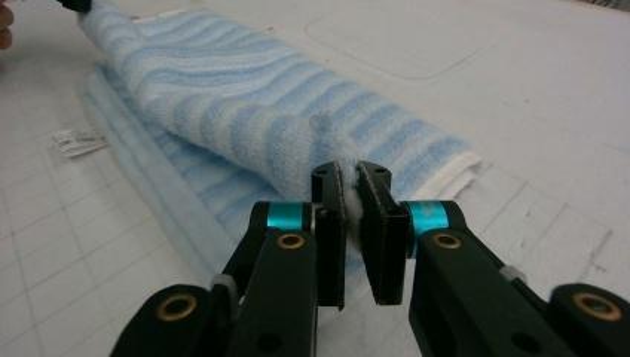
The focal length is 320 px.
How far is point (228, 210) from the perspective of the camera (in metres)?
0.164

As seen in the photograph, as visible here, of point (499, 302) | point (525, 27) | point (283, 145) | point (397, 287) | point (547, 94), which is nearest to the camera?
point (499, 302)

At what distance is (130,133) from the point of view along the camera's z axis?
0.208 metres

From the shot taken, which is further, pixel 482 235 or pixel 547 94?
pixel 547 94

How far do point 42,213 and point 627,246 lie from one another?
0.285 m

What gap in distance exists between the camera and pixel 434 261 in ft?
0.206

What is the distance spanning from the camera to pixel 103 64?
0.267 metres

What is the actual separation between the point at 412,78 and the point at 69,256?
0.778 ft

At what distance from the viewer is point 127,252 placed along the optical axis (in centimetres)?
15.2

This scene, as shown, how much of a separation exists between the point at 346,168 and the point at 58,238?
150mm

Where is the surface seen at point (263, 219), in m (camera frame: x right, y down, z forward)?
(-0.013, 0.010, 0.081)

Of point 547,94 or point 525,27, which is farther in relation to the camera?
point 525,27

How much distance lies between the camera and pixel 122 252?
0.500ft

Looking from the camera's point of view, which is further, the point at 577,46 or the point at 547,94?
the point at 577,46

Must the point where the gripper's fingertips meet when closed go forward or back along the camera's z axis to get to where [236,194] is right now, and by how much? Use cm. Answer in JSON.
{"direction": "forward", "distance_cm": 5.9}

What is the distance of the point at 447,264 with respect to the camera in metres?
0.061

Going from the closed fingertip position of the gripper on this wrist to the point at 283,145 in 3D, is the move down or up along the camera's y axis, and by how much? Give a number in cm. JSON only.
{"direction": "up", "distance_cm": 2.1}

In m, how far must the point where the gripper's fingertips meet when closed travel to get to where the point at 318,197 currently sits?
0.019

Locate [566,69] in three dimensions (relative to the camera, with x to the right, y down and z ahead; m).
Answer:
(0.189, -0.081, 0.240)

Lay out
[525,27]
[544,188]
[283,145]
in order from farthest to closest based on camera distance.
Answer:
[525,27] → [544,188] → [283,145]

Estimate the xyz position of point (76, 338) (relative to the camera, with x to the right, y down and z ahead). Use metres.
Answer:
(-0.094, 0.063, 0.127)

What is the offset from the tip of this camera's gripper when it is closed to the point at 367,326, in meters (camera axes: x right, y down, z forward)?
(0.012, 0.051, 0.013)

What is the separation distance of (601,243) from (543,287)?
0.133 ft

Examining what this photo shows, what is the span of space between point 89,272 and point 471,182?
192mm

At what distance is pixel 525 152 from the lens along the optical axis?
18.4 centimetres

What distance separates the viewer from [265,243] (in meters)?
0.067

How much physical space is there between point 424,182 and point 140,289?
0.134 meters
